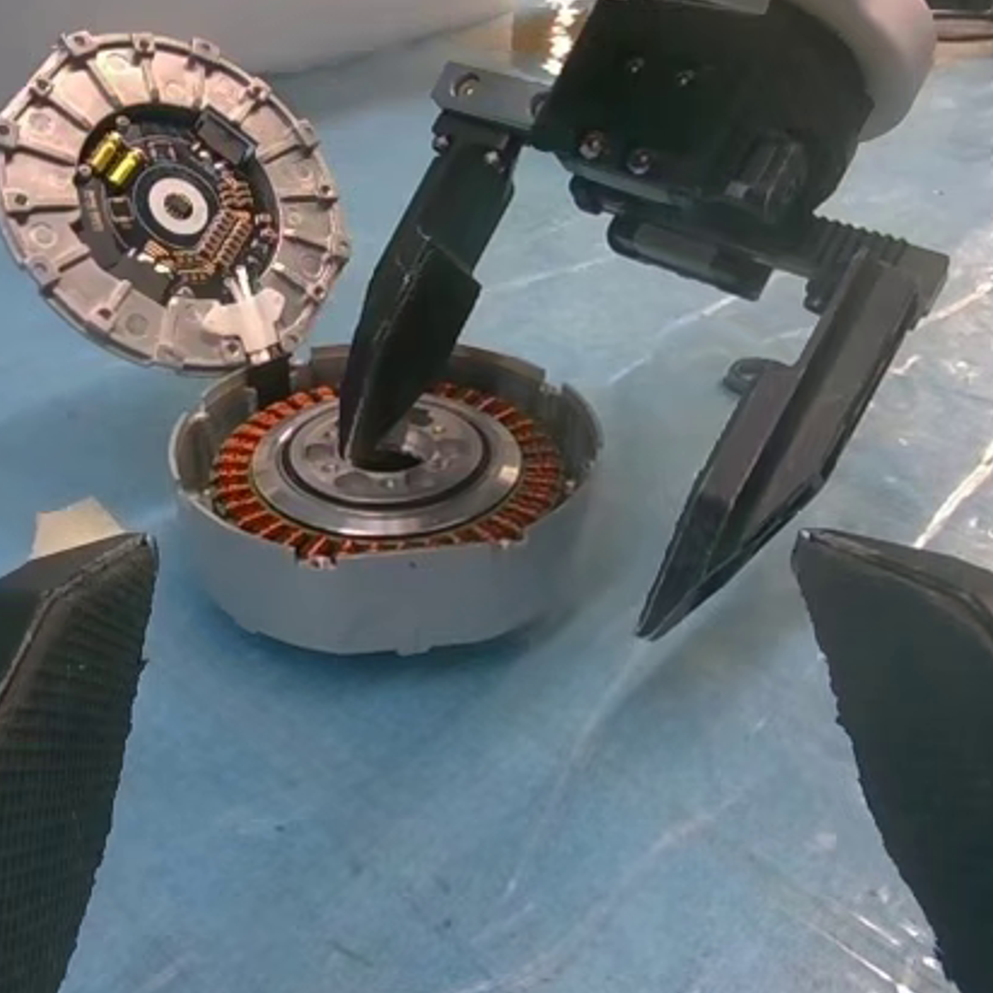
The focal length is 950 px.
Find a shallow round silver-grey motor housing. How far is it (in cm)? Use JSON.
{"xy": [439, 545], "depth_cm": 18.3}
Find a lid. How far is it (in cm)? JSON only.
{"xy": [167, 206], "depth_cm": 22.9}
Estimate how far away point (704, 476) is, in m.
0.170
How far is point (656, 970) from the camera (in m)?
0.149
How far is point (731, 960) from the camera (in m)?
0.151
